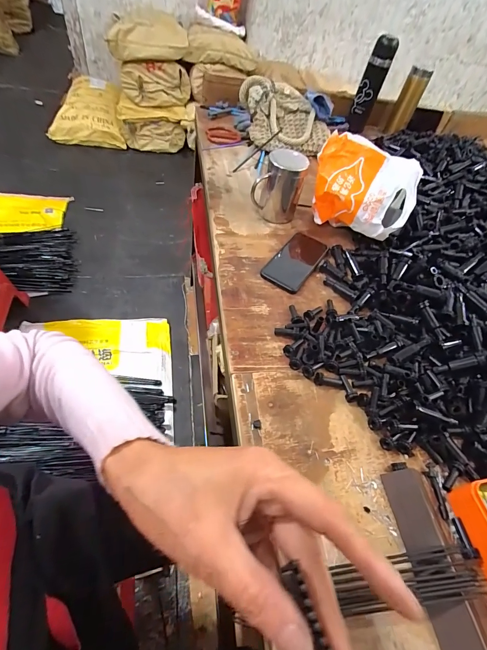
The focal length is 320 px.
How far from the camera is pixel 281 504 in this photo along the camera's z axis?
0.171 metres

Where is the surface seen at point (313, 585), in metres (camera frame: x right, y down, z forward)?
(0.035, 0.128, 0.163)

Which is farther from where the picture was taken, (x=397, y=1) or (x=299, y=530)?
(x=397, y=1)

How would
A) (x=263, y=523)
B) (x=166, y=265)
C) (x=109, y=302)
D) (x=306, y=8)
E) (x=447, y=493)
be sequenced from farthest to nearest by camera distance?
(x=306, y=8)
(x=166, y=265)
(x=109, y=302)
(x=447, y=493)
(x=263, y=523)

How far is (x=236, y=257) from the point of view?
593 mm

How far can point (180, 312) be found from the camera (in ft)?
4.599

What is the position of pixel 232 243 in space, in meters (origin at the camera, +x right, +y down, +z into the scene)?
(-0.020, -0.157, 0.616)

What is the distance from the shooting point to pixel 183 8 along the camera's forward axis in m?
2.035

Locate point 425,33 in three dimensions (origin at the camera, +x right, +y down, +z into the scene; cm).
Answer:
(113.9, -182.8, 201.0)

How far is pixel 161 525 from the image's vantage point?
0.557ft

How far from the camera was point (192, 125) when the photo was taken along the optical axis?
79.07 inches

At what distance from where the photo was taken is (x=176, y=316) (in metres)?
1.387

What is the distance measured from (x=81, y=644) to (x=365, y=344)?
0.517 meters

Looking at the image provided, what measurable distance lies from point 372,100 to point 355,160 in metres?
0.516

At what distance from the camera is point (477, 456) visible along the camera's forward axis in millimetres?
421

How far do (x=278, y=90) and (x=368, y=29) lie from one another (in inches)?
69.79

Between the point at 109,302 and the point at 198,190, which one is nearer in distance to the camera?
the point at 198,190

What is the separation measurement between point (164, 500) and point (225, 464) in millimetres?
36

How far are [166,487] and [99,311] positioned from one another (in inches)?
51.80

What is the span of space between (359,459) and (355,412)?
62 mm

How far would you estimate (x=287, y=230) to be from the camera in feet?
2.174

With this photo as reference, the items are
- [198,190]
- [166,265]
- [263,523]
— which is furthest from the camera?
[166,265]

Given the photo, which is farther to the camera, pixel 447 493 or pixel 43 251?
pixel 43 251
